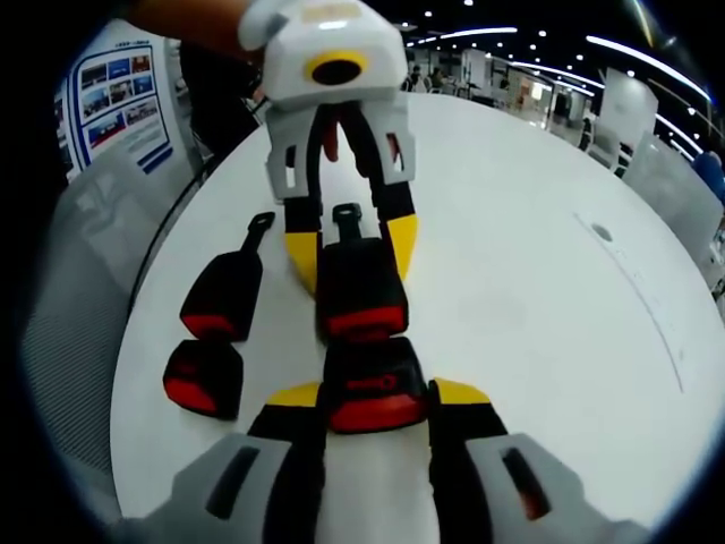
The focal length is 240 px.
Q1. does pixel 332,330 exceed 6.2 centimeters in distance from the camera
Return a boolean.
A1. True

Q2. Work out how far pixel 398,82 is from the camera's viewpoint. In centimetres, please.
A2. 9.3

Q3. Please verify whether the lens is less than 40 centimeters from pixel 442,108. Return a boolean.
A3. False

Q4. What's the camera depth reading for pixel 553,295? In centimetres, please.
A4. 15.7

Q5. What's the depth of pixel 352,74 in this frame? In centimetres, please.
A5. 8.4

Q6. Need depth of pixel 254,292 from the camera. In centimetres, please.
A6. 16.3

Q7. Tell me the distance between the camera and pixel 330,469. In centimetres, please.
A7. 9.5

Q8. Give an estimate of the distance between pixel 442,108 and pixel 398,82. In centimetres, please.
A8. 86.1

